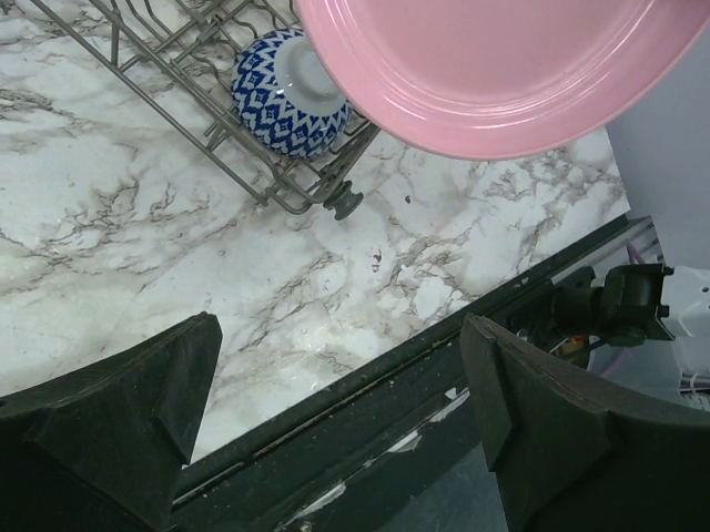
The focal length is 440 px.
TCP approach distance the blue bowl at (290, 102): 25.4 cm
